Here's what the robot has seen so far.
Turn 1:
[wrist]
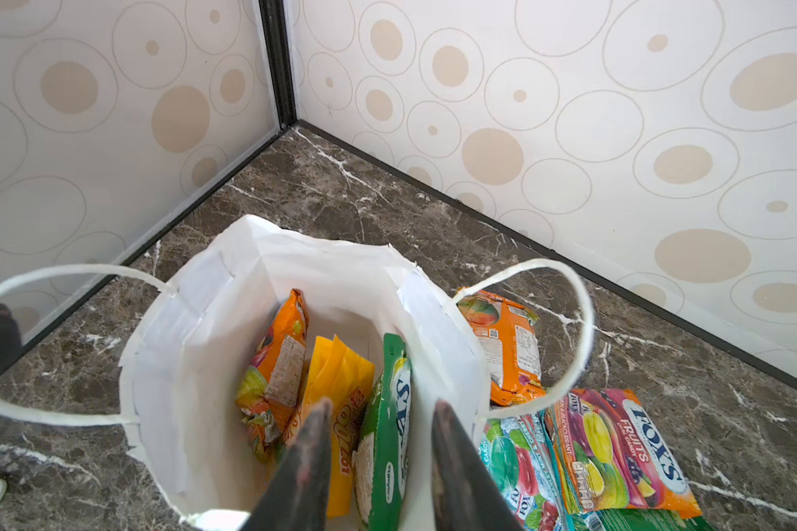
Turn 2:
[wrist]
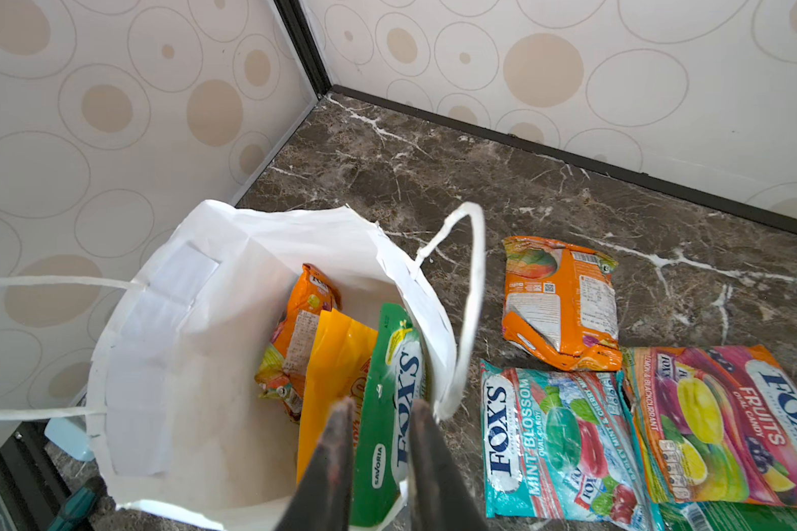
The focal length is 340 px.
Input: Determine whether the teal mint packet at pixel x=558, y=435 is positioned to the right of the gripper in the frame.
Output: yep
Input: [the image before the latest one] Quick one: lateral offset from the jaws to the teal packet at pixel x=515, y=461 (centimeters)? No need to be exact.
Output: It's 16 cm to the right.
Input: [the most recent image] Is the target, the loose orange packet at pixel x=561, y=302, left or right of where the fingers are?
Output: Right!
